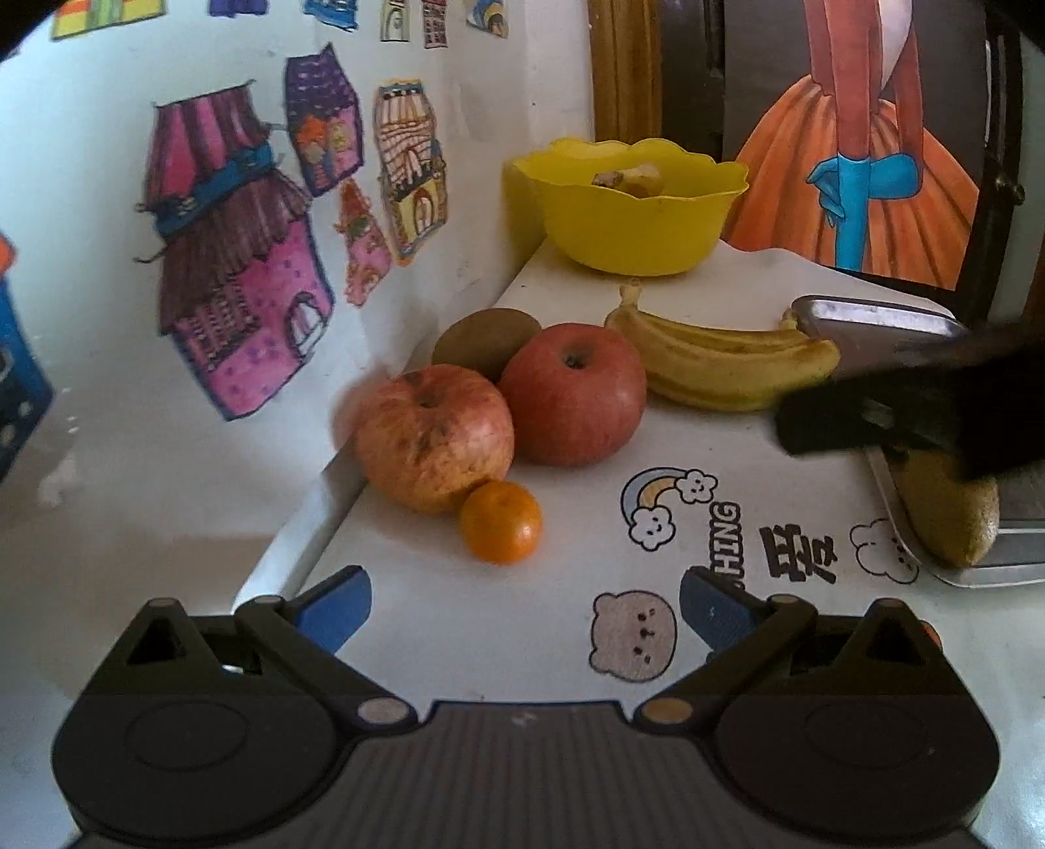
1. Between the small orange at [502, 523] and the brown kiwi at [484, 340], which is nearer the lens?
the small orange
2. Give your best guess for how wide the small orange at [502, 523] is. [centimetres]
approximately 3.2 cm
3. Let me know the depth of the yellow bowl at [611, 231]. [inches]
approximately 14.1 in
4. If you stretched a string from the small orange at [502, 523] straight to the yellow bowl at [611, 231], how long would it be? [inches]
approximately 11.1 in
